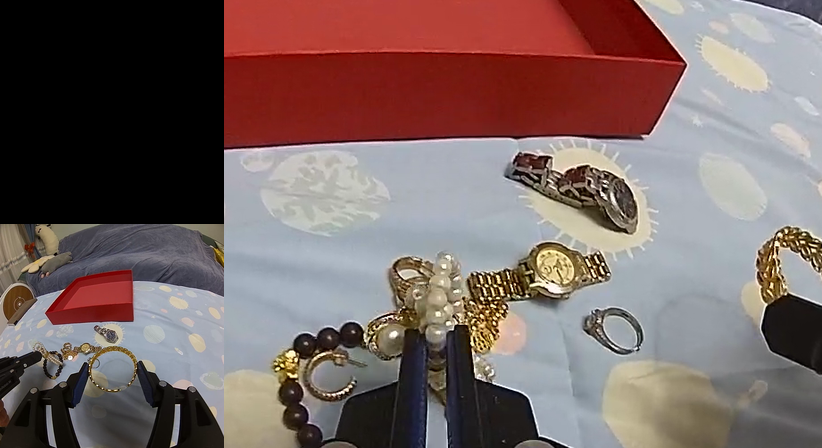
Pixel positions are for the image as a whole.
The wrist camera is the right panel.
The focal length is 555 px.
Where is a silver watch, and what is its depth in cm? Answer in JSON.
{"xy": [587, 188], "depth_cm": 23.1}
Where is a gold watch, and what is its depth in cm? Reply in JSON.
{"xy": [551, 269], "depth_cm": 20.4}
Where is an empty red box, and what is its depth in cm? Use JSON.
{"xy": [387, 5], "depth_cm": 32.3}
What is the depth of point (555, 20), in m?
0.344
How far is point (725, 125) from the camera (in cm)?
31.2
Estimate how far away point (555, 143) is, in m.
0.265
